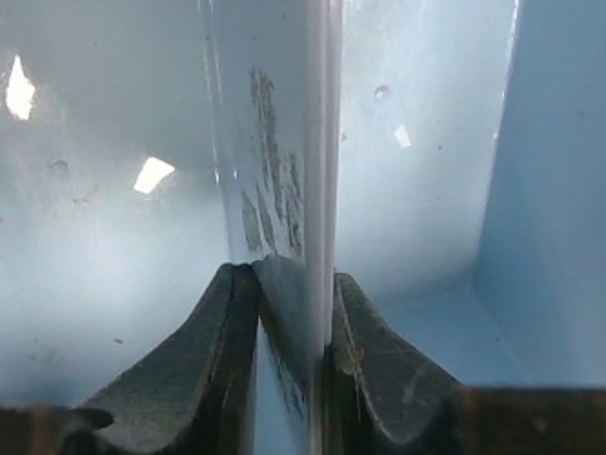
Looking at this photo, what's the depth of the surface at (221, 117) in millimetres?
roughly 143 millimeters
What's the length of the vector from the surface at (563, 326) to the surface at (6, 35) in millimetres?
roughly 137 millimeters
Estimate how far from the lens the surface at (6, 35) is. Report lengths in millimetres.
roughly 129 millimeters
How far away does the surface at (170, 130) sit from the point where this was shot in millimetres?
roughly 145 millimeters
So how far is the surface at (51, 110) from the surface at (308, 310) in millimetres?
roughly 69 millimeters
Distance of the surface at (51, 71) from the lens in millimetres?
roughly 134 millimeters
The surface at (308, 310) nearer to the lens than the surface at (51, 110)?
yes
